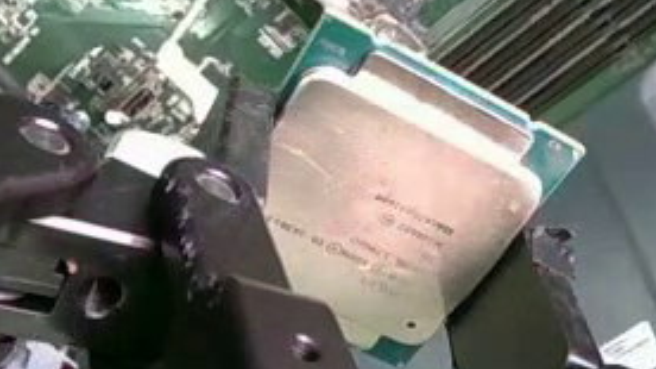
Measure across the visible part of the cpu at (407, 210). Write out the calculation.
Real size ≈ 4.2 cm
Opposite edges: (271, 135), (498, 261)
Size in the image = √((498 - 271)² + (261 - 135)²) = 260 px
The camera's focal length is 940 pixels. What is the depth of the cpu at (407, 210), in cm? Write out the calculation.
Depth = focal length · real size / size in the image = 940 · 4.2 / 260 = 15.2 cm
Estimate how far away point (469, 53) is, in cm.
30.3
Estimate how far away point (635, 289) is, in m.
0.249
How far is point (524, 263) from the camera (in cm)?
14.6
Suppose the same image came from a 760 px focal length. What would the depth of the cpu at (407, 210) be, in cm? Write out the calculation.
Depth = focal length · real size / size in the image = 760 · 4.2 / 260 = 12.3 cm
